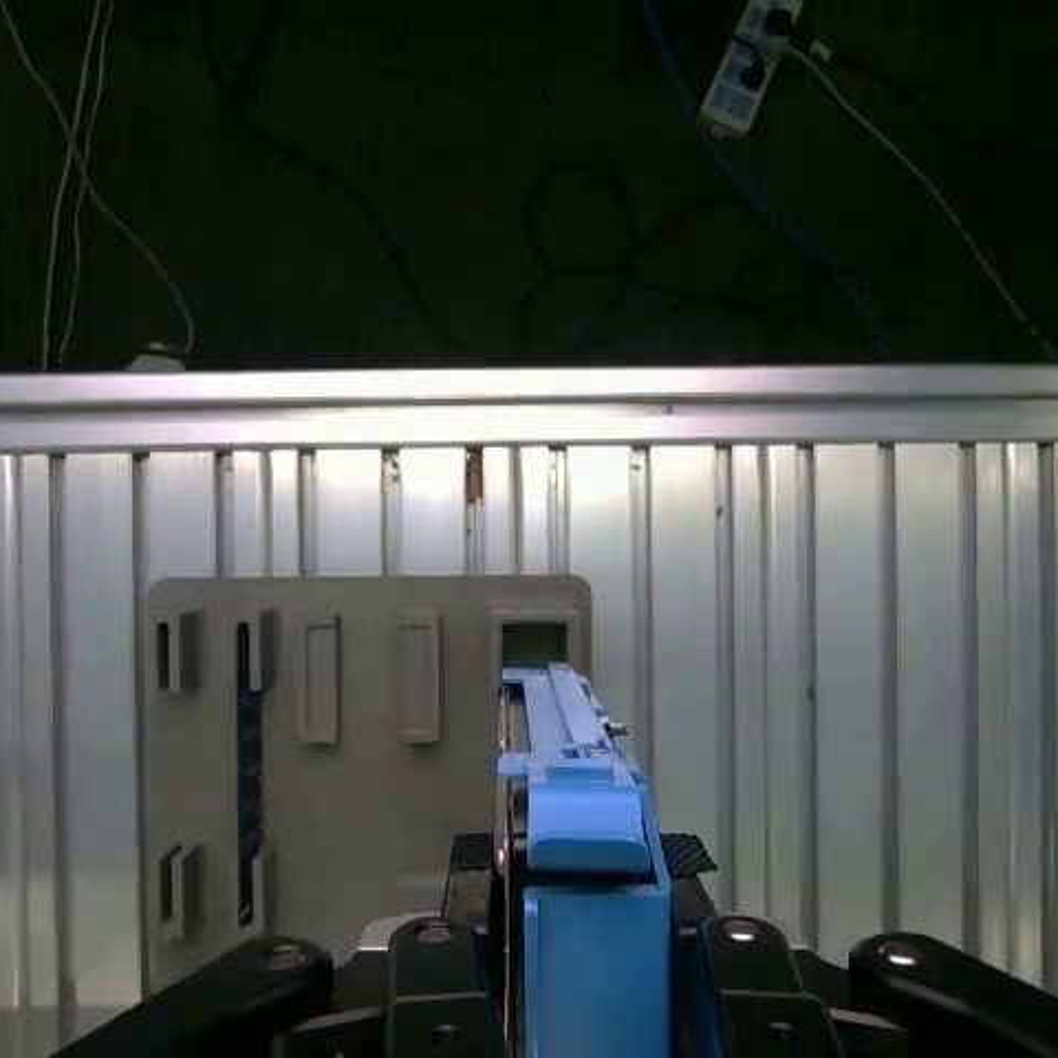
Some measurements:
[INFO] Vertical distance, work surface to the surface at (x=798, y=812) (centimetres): 0.0
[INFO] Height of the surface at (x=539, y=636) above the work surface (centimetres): 2.6
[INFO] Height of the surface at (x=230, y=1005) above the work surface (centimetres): 32.2
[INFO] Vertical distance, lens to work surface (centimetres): 42.0
